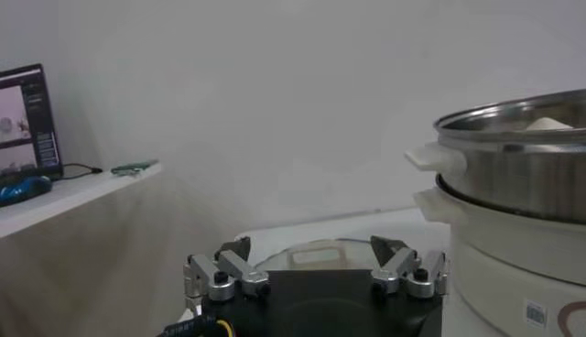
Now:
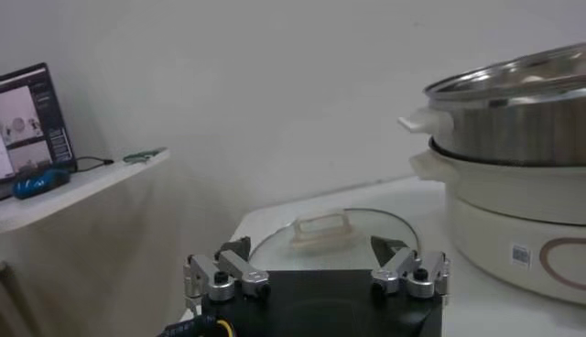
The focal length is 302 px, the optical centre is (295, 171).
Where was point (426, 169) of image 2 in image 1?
[432, 209]
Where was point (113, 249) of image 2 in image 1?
[94, 261]
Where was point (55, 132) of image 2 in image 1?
[43, 135]
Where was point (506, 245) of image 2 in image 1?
[519, 302]
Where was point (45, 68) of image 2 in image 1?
[40, 69]
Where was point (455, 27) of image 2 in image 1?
[463, 60]
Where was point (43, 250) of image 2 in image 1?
[18, 257]
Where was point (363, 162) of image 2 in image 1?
[362, 189]
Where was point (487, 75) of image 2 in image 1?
[498, 112]
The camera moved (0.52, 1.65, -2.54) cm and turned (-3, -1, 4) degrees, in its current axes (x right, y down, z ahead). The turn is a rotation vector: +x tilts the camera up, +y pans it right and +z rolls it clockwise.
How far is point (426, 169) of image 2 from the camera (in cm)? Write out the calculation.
In image 1: (432, 209)
Lens distortion: small
Without the rotation = (432, 209) rotated by (3, 1, -4) degrees = (440, 183)
Parallax in x = 440 − 426 = 14 px
Pixels from centre = 440 − 295 = 145 px
Depth = (focal length × move right − pixels from centre × move ahead) ÷ parallax = (302 × 0.52 − 145 × (-2.54)) ÷ 14 = (157.04 − (-368.3)) ÷ 14 = 525.34 ÷ 14 = 37.5 cm
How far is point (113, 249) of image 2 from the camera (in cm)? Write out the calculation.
In image 1: (94, 261)
Lens distortion: small
Without the rotation = (94, 261) rotated by (3, 1, -4) degrees = (110, 256)
Parallax in y = 256 − 249 = 7 px, too small to triangulate
Estimated depth ≈ 88.3 cm
